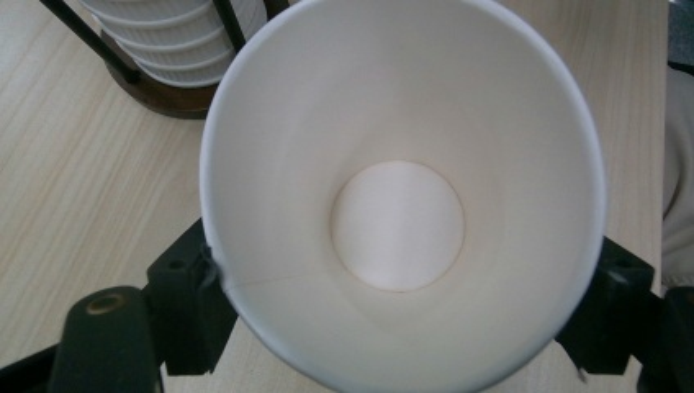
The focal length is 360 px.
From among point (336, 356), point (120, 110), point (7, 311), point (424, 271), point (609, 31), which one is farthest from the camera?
point (609, 31)

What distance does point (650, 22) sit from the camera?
0.748 feet

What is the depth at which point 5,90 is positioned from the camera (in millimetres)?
198

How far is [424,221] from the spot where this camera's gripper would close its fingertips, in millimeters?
19

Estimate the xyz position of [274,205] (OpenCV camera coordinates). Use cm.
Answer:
(-1.8, 0.2, 8.7)

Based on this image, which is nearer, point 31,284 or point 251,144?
point 251,144

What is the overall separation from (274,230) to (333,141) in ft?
0.097

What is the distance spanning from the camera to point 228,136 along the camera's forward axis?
0.072m

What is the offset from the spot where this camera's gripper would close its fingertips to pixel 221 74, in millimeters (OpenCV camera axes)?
(-75, -71, 71)

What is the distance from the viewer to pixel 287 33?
6.9 cm

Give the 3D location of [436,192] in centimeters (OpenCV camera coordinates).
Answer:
(3.0, -0.1, 12.1)

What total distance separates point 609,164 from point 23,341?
313 mm

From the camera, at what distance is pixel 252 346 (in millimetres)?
168

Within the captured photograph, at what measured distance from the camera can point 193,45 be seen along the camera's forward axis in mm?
159

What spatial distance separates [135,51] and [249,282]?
0.151 m

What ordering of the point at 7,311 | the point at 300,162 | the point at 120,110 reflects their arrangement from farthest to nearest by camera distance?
the point at 120,110 → the point at 7,311 → the point at 300,162

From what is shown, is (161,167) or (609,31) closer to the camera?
(161,167)

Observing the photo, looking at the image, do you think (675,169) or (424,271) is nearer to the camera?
(424,271)

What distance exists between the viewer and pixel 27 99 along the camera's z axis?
197mm

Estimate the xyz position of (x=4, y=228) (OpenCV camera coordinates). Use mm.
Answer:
(-174, 16, 178)

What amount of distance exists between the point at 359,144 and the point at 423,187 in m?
0.030

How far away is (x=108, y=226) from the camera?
7.10 inches

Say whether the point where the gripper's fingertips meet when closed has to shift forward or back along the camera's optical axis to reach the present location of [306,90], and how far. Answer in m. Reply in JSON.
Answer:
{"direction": "back", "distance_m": 0.033}

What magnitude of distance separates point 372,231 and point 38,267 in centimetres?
17.0

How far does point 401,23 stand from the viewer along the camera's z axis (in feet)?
0.224

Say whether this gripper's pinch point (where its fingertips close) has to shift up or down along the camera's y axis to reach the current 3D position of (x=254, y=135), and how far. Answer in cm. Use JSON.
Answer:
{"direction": "up", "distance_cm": 2.1}

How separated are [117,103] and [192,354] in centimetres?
18.6
